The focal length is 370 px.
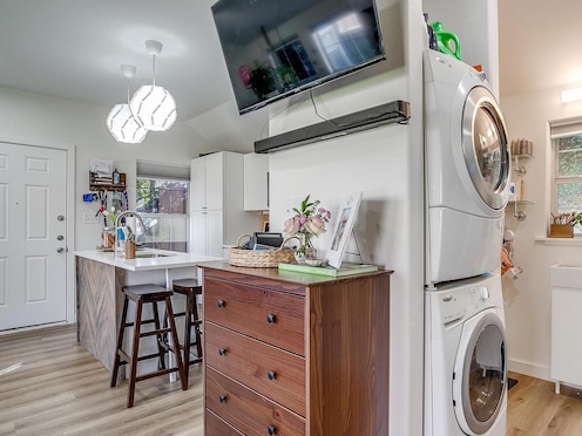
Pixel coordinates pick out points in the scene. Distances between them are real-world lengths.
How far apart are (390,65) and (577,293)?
214 centimetres

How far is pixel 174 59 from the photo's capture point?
3539 millimetres

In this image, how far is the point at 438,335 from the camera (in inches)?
53.8

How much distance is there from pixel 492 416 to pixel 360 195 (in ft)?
4.03

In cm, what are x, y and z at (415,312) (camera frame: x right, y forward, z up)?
(48, 136, -36)

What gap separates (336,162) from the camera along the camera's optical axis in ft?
5.23

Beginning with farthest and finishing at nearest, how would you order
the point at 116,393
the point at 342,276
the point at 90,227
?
the point at 90,227
the point at 116,393
the point at 342,276

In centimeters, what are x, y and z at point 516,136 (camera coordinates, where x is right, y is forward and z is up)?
(188, 289, 68)

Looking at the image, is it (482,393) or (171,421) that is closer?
(482,393)

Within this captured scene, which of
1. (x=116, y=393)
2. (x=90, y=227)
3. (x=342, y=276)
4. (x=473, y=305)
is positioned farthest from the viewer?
(x=90, y=227)

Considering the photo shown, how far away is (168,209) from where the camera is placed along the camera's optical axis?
18.7 feet

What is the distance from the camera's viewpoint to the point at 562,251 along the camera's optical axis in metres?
2.60

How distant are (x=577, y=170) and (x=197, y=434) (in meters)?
3.30

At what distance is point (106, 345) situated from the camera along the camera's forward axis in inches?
123

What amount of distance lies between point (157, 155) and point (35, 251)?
1886 mm

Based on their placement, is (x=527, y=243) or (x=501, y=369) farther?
(x=527, y=243)

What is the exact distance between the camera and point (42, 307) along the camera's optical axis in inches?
178

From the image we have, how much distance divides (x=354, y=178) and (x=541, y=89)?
2267 mm

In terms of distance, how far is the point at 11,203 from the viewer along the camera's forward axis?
438cm

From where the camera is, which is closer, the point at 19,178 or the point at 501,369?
the point at 501,369

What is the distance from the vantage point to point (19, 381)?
2.96 meters

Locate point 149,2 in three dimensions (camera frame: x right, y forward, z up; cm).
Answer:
(-97, 268, 150)

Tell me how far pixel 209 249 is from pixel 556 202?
4236 mm
